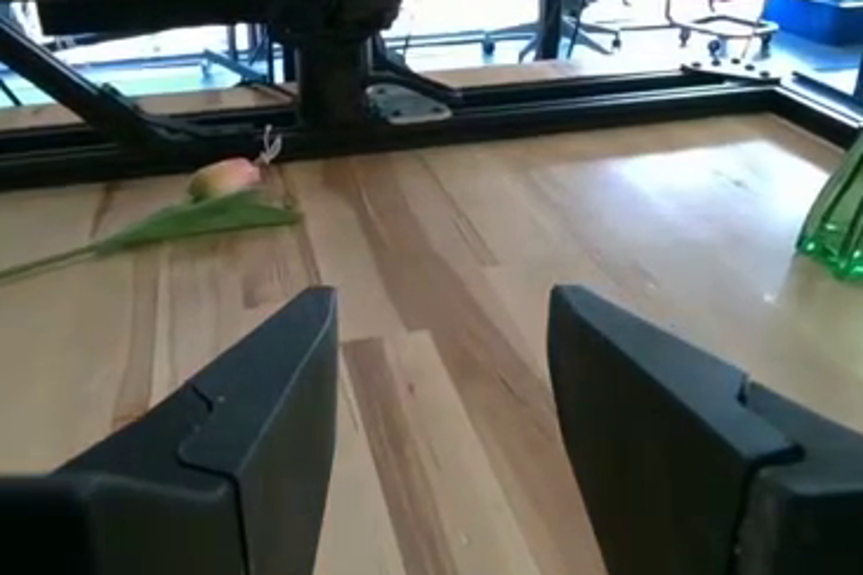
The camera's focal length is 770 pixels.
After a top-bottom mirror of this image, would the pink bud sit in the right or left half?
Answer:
Left
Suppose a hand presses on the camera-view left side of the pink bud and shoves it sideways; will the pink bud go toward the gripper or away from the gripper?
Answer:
Toward the gripper
